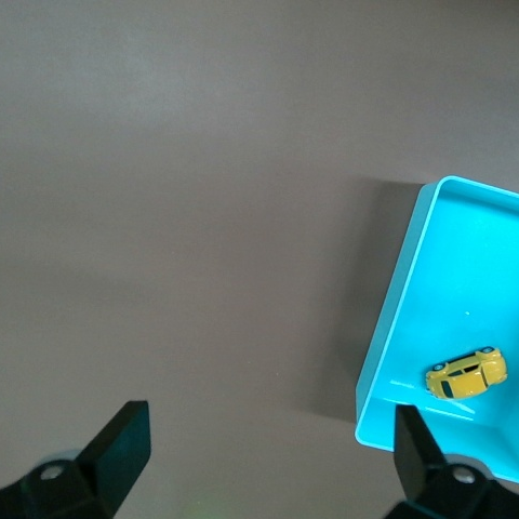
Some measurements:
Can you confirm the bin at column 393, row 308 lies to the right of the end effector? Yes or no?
yes
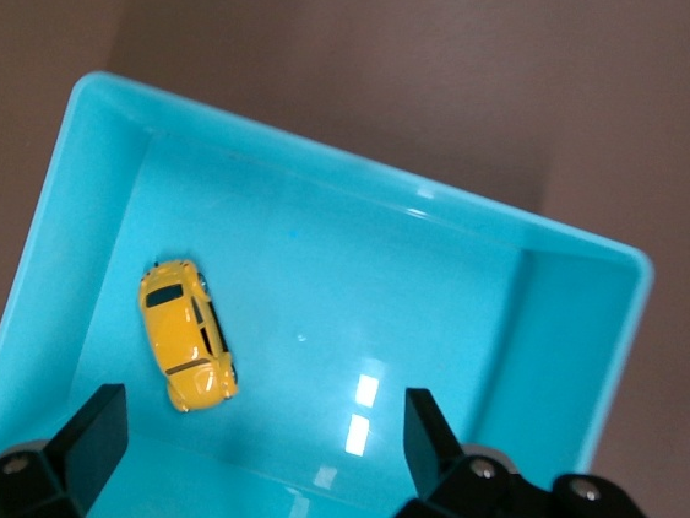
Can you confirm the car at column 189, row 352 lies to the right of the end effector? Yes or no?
no
